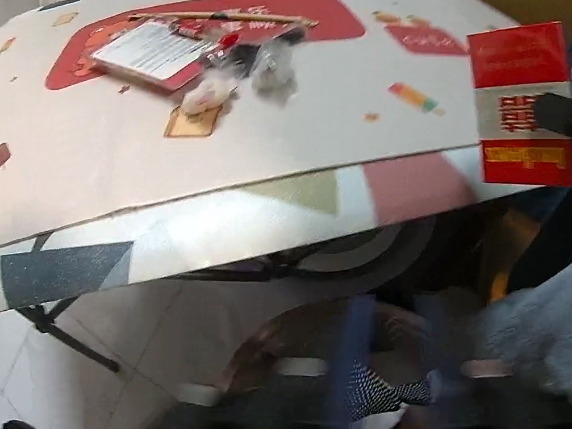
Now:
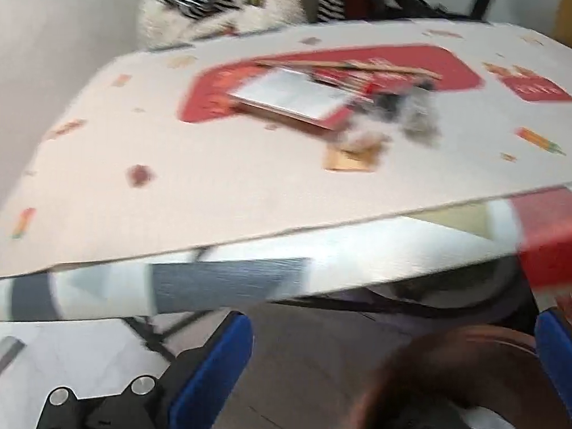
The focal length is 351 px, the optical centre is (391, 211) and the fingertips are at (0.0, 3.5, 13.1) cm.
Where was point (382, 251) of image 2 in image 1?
[209, 232]
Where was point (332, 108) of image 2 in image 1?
[180, 65]
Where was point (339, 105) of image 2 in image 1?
[190, 62]
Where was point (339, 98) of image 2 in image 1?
[194, 53]
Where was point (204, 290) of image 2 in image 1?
[43, 282]
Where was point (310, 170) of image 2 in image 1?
[150, 139]
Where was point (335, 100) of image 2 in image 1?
[189, 56]
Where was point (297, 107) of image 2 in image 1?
[147, 65]
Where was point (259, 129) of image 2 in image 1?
[114, 92]
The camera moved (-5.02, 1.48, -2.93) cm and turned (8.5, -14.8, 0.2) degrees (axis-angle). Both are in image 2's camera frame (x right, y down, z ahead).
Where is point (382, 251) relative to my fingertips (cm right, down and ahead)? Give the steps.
Same point in image 1: (209, 232)
Lens distortion: too large to triangulate
Depth by eye: about 22.9 cm
Right of the camera = (x - centre x) * depth / focal length = (382 - 391) * 22.9 / 351 = -0.6 cm
Down from the camera = (y - centre y) * depth / focal length = (251 - 211) * 22.9 / 351 = 2.6 cm
Offset = (right, down, depth) - fingertips = (-0.6, 2.6, 22.9) - (0.0, 3.5, 13.1) = (-0.6, -0.9, 9.8) cm
Between the fingers? no
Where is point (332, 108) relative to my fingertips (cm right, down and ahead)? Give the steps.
Same point in image 1: (180, 65)
Lens distortion: too large to triangulate
Depth by eye: about 32.0 cm
Right of the camera: about -5.6 cm
Down from the camera: about -9.7 cm
Offset = (right, down, depth) - fingertips = (-5.6, -9.7, 32.0) - (0.0, 3.5, 13.1) = (-5.6, -13.2, 18.9) cm
Between the fingers? no
